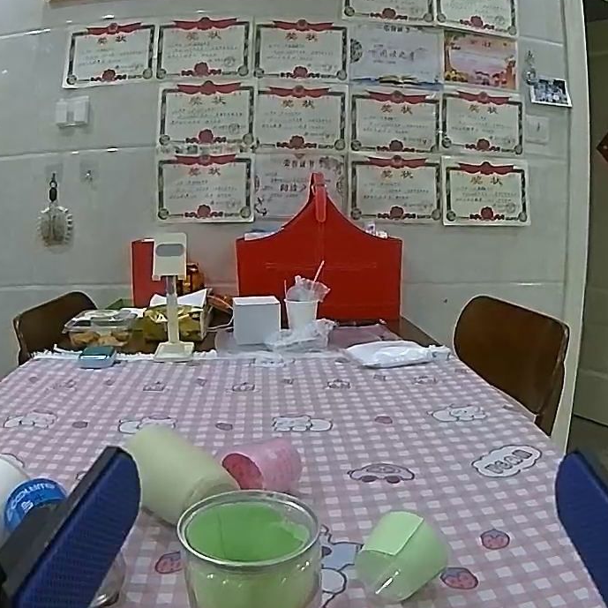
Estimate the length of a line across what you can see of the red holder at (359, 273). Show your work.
Actual size ≈ 40.5 cm
Edges: (236, 244), (401, 248)
Size in the image = √((401 − 236)² + (248 − 244)²) = 165 px
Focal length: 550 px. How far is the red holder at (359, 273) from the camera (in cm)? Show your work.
Distance = focal length × actual size / size in the image = 550 × 40.5 / 165 = 135.0 cm
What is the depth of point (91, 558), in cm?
8.6
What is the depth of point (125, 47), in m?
1.353
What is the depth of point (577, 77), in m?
1.539
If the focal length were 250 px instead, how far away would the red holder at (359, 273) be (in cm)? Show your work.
Distance = focal length × actual size / size in the image = 250 × 40.5 / 165 = 61.4 cm
